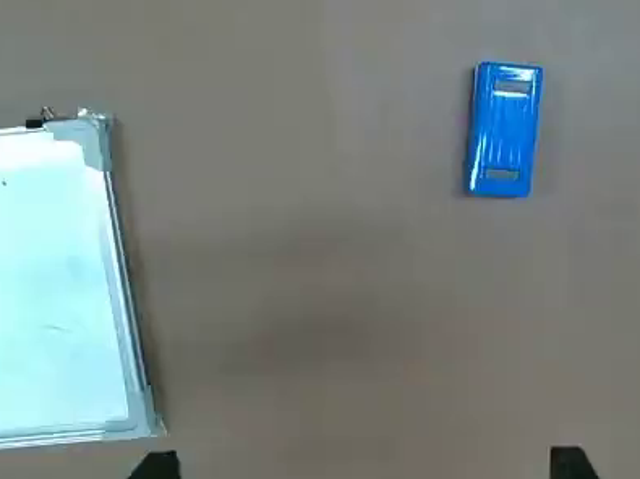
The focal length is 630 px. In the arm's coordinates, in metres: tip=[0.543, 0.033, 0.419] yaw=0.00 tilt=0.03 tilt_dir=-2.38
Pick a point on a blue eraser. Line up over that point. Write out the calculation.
Blue eraser: pixel (506, 91)
Where the gripper would land: (407, 231)
Gap right in the image ~ 0.082 m
Gap up in the image ~ 0.120 m
Image right, in the arm's axes = (cos(yaw), sin(yaw)) = (cos(0.00), sin(0.00)) = (1.000, 0.000)
Image up, in the arm's axes = (-sin(yaw), cos(yaw)) = (0.000, 1.000)
Move = gap right * image right + gap up * image up = 0.082 * (1.000, 0.000) + 0.120 * (0.000, 1.000) = (0.082, 0.120) m
New position = tip + move = (0.543, 0.033) + (0.082, 0.120) = (0.625, 0.153) m
Length of the move = sqrt(0.082**2 + 0.120**2) = 0.145 m
Lined up to begin with (within 0.02 m)? 0.145 >= 0.02, so no
